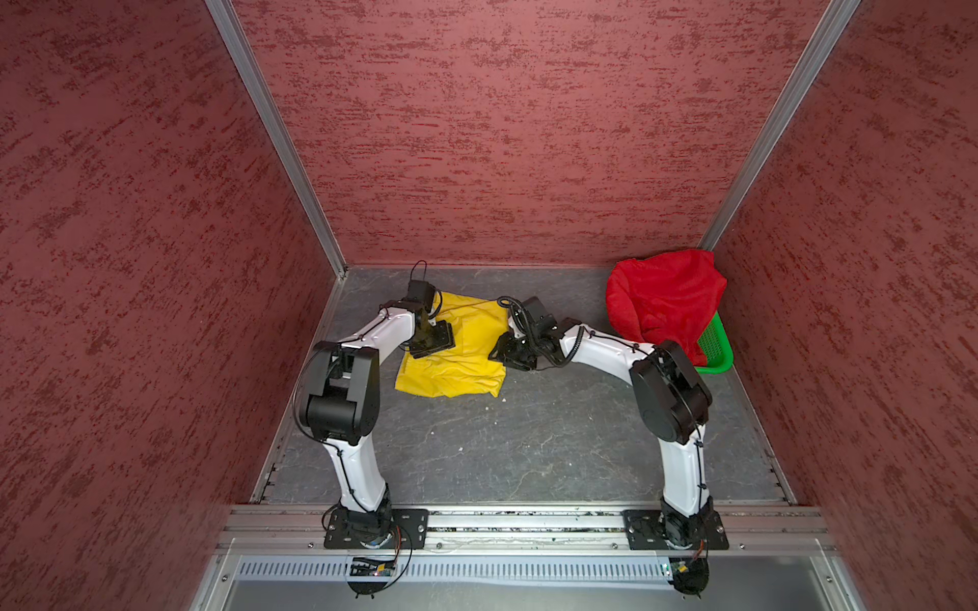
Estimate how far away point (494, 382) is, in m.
0.94
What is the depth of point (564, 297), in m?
1.16
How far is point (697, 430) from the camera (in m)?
0.56
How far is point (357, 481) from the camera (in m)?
0.59
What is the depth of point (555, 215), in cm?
110.0
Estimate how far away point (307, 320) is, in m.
1.08
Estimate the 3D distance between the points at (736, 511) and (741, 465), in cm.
10.4
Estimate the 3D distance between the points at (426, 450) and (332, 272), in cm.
71.4
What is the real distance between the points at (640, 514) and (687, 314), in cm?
53.4
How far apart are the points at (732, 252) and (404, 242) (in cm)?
100.0
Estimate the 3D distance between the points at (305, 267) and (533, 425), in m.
0.78
